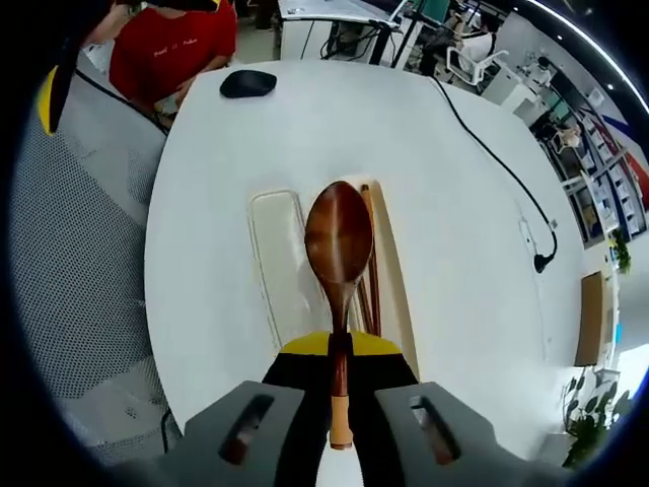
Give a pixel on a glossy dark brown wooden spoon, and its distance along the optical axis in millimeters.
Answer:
(339, 247), 124 millimeters

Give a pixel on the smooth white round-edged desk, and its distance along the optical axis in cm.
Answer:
(446, 193), 27.3 cm

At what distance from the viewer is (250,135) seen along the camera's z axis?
0.249 metres

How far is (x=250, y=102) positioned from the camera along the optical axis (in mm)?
273

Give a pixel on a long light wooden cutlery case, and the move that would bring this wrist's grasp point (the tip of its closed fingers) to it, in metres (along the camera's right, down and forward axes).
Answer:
[390, 269], offset (0.044, -0.024, 0.079)

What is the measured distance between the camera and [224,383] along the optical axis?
148 millimetres

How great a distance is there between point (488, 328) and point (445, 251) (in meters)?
0.127

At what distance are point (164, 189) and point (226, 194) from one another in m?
0.094

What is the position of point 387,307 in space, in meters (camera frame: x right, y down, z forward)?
(0.052, 0.069, 0.200)

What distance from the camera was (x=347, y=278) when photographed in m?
0.122

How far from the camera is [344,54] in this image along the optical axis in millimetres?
1745

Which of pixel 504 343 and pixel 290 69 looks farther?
pixel 290 69

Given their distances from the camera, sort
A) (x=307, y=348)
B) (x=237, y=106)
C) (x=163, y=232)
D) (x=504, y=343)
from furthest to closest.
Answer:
(x=237, y=106), (x=504, y=343), (x=163, y=232), (x=307, y=348)

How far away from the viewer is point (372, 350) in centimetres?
8.5

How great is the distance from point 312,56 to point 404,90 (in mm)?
1711

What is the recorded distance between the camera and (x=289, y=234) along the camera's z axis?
0.692 feet

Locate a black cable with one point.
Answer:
(545, 261)

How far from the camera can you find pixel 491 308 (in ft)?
0.731

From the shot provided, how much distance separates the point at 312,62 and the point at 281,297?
46.6 cm

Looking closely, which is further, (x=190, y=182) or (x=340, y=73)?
(x=340, y=73)

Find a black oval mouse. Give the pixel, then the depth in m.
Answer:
(248,83), 0.263 m

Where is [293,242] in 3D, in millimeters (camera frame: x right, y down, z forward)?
(-41, 5, 209)
